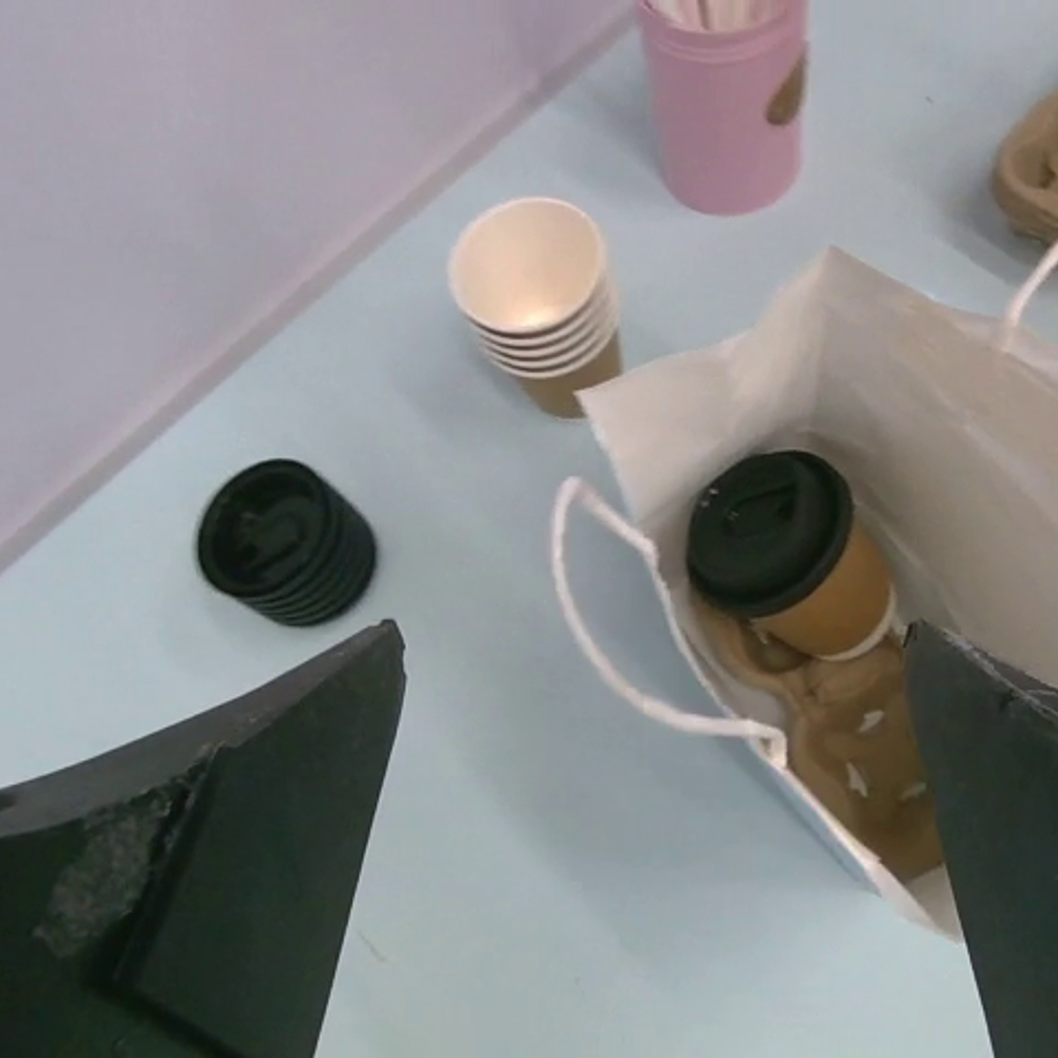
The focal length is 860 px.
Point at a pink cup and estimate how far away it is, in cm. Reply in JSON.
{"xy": [728, 89], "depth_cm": 53.2}
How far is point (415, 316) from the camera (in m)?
0.64
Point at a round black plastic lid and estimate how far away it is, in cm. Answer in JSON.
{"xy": [772, 523], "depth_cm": 39.9}
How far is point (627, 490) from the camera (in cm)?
35.2
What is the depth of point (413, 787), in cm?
52.2
